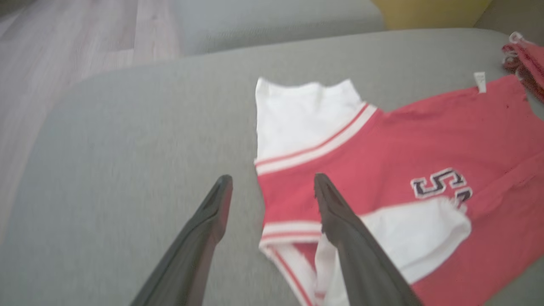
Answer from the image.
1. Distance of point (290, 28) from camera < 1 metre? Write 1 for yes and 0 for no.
1
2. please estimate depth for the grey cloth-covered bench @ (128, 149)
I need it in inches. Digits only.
8.8
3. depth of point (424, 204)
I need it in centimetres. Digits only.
19.4
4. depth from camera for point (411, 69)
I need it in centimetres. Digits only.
30.9
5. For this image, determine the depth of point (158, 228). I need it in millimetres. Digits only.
180
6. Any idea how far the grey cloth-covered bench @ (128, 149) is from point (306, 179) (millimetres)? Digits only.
194
